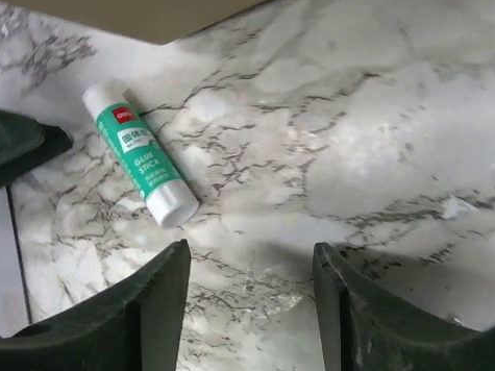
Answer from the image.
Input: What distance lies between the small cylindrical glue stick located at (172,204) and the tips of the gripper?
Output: Around 0.044 m.
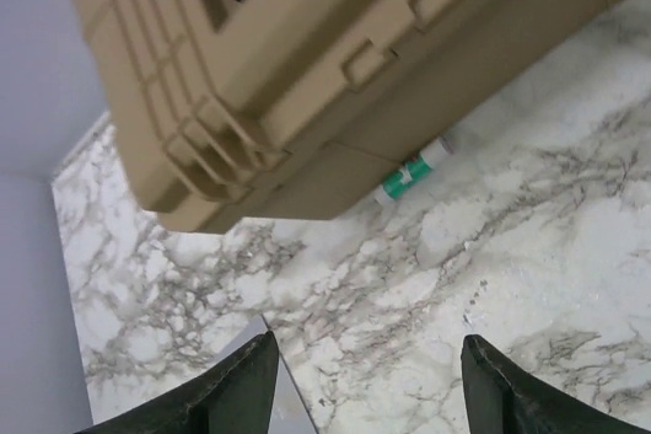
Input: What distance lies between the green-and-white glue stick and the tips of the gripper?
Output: Around 0.311 m.
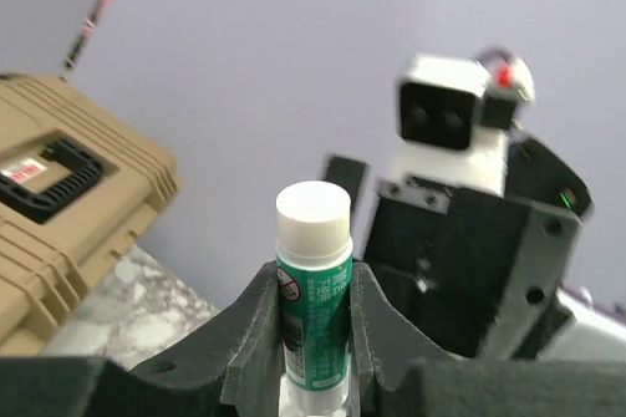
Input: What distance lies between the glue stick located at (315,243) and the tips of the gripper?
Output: Around 0.035 m.
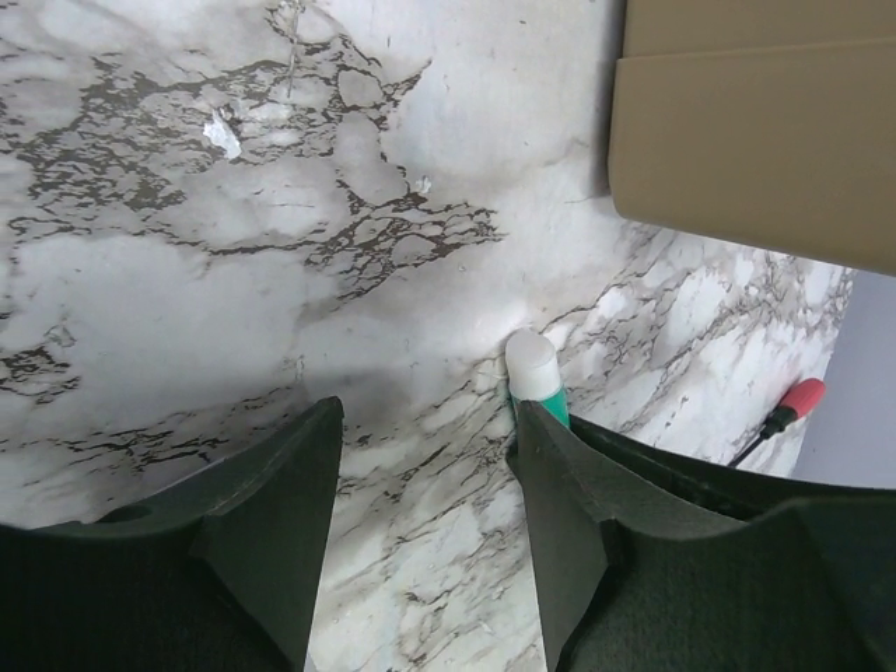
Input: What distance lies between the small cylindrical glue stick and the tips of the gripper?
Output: Around 0.056 m.
